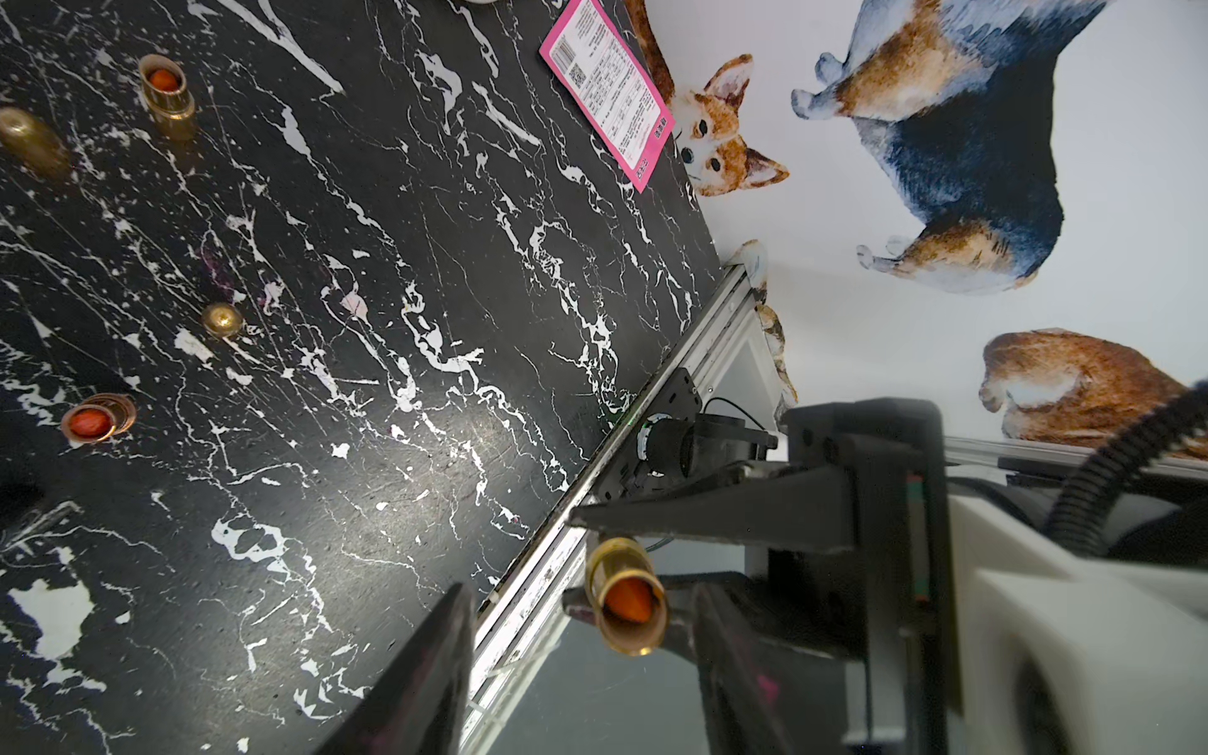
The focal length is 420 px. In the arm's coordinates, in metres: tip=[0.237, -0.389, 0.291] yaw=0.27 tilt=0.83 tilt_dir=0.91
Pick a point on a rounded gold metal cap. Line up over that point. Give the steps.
Rounded gold metal cap: at (220, 318)
Spot straight below the gripper: (336, 442)
Offset right in the image ≈ -0.062 m
Offset up in the image ≈ 0.075 m
Image right, in the arm's axes = (cos(yaw), sin(yaw)) = (cos(0.27), sin(0.27)) = (0.964, 0.267)
Image up, in the arm's axes = (-sin(yaw), cos(yaw)) = (-0.267, 0.964)
Move = offset right * image right + offset up * image up = -0.062 * (0.964, 0.267) + 0.075 * (-0.267, 0.964) = (-0.080, 0.056) m
Target = tip + move = (0.237, -0.389) + (-0.080, 0.056) = (0.157, -0.333) m
Distance to move = sqrt((-0.080)^2 + 0.056^2) = 0.098 m
Lined up before moving (within 0.02 m)? 0.098 >= 0.02, so no
